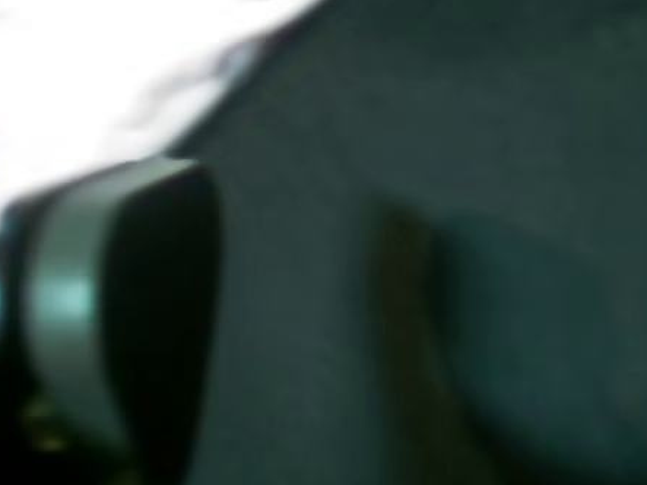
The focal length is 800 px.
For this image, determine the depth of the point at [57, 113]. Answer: About 8.6 in.
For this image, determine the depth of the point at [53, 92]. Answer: About 8.6 in.
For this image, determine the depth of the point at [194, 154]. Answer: About 7.6 in.
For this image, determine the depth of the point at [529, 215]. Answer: About 5.2 in.
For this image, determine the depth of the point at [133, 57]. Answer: About 7.5 in.
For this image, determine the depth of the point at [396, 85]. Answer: About 5.8 in.
